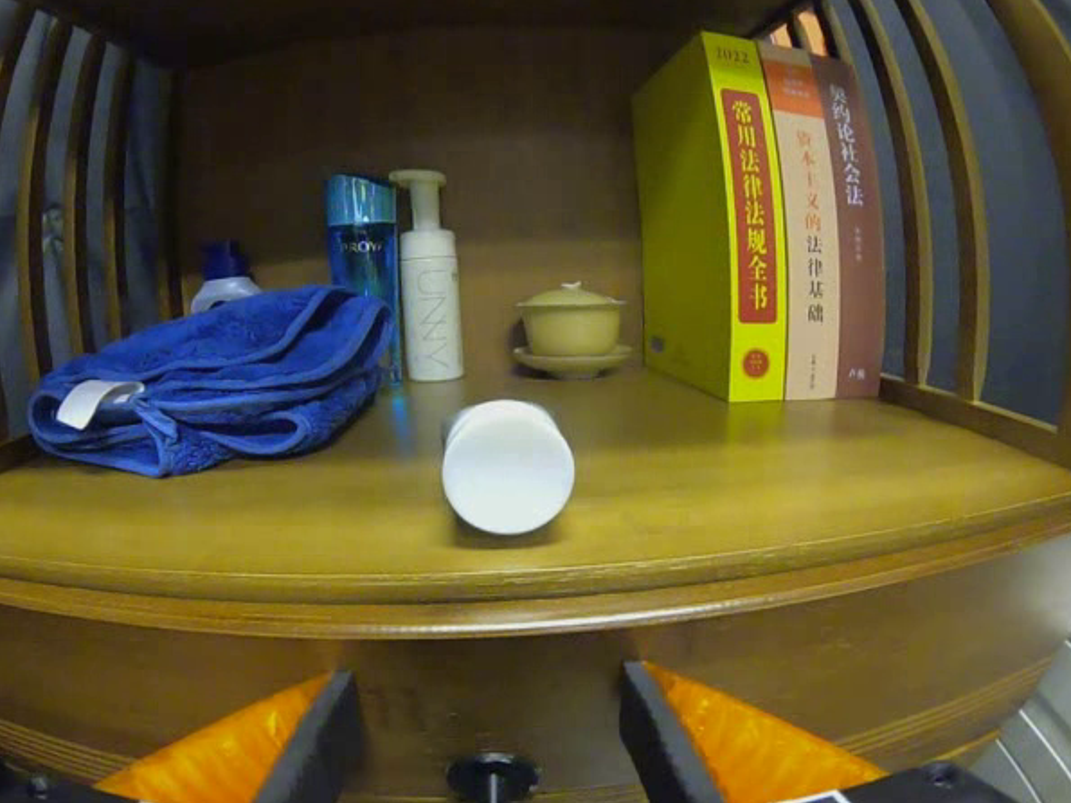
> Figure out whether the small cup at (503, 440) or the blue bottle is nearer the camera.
the small cup
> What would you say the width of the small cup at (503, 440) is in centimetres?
roughly 3.7 centimetres
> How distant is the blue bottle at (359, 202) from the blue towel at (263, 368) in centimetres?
Approximately 21.0 centimetres.
